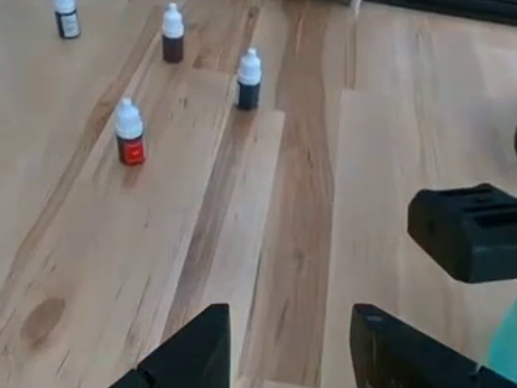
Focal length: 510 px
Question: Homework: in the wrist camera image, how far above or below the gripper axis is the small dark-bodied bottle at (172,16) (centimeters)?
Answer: Up 8.0 cm

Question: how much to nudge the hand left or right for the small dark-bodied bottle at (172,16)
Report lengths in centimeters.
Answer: Left 7.6 cm

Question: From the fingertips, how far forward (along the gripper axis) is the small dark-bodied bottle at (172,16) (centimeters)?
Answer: Roughly 36.7 cm

